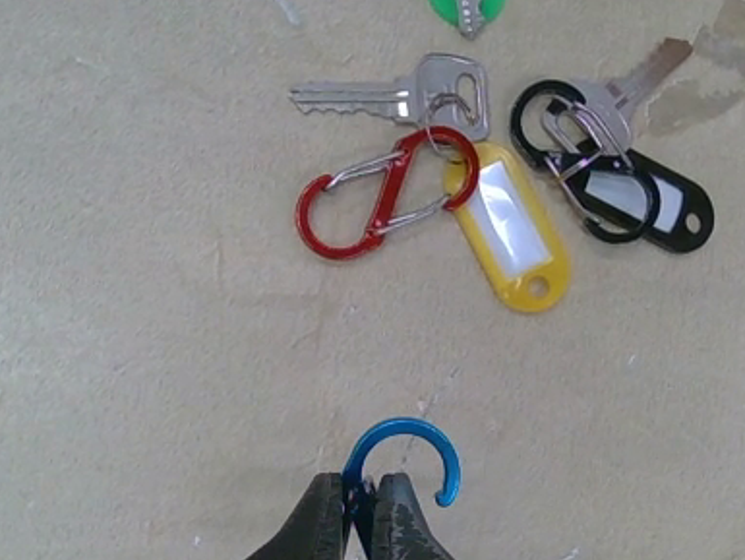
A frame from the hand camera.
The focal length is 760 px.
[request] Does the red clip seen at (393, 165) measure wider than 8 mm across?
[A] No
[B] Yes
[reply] [B] Yes
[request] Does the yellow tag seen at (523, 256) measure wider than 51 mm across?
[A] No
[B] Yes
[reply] [A] No
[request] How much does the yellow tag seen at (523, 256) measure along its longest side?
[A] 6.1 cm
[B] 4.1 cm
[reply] [B] 4.1 cm
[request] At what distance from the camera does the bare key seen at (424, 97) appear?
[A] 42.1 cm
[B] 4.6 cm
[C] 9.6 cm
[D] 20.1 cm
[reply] [D] 20.1 cm
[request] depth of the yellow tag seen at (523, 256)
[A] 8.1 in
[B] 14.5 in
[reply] [A] 8.1 in
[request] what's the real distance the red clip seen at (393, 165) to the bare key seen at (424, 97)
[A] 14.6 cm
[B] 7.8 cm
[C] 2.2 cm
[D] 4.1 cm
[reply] [C] 2.2 cm
